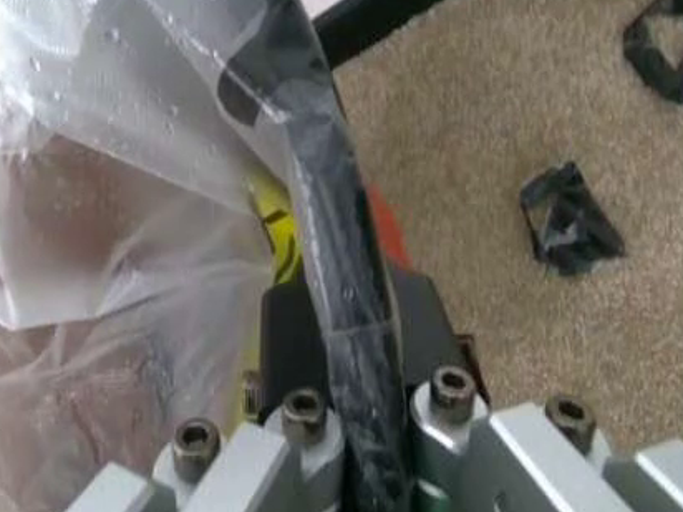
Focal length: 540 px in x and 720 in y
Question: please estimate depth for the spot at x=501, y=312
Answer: roughly 41.0 centimetres

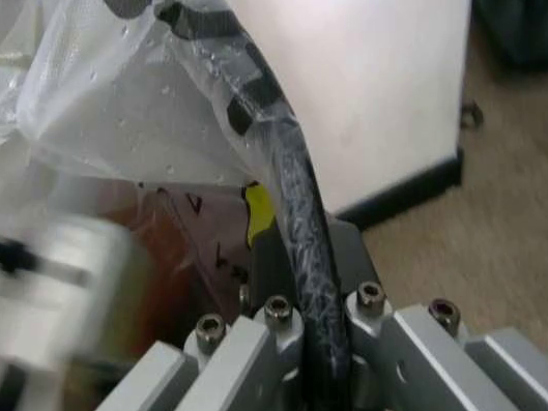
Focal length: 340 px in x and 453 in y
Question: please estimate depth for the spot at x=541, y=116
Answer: roughly 62.9 centimetres

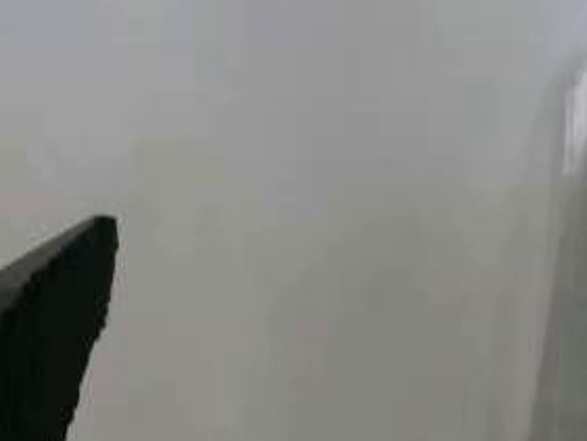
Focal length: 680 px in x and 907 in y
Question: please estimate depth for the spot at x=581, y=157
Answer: roughly 41.9 centimetres

